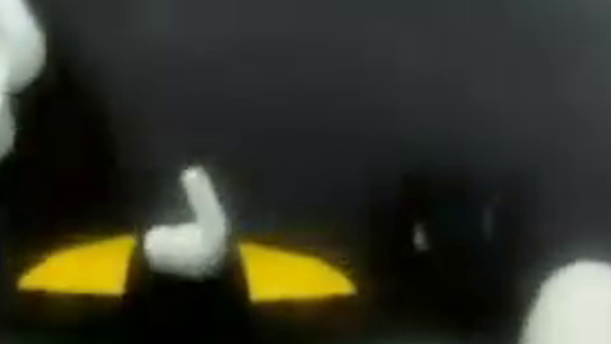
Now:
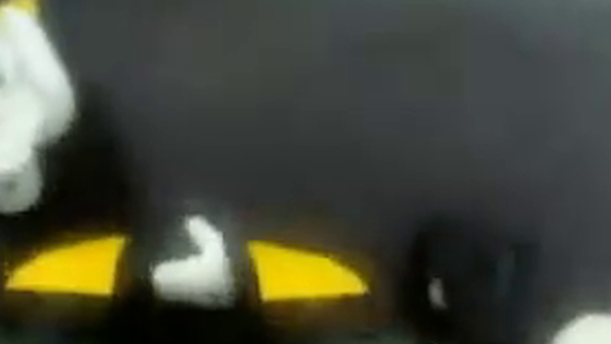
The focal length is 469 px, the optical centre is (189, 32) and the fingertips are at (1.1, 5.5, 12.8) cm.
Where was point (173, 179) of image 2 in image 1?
[152, 130]
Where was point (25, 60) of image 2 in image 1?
out of view
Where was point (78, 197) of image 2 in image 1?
[58, 157]
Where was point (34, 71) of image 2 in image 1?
[5, 21]
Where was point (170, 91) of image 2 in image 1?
[147, 43]
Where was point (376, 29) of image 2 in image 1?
out of view
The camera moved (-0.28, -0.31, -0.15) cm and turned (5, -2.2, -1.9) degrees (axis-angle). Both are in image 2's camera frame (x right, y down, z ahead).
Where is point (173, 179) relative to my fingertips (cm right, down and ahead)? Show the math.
Same point in image 1: (152, 130)
Lens distortion: small
Without the rotation = (152, 130) rotated by (-5, 2.2, 1.9) degrees = (165, 172)
Parallax in x = 165 − 173 = -8 px, too small to triangulate
Estimated depth ≈ 15.8 cm
Right of the camera ≈ -0.6 cm
Down from the camera ≈ 5.1 cm
Offset = (right, down, depth) − fingertips = (-0.6, 5.1, 15.8) − (1.1, 5.5, 12.8) = (-1.7, -0.4, 3.0) cm
Between the fingers? no
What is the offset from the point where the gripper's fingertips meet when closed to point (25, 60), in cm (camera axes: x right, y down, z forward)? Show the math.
Same point in image 1: out of view, so can't triangulate
Estimated depth ≈ 13.7 cm
Right of the camera ≈ -5.0 cm
Down from the camera ≈ 0.8 cm
Offset = (right, down, depth) − fingertips = (-5.0, 0.8, 13.7) − (1.1, 5.5, 12.8) = (-6.1, -4.7, 0.9) cm
Between the fingers? no
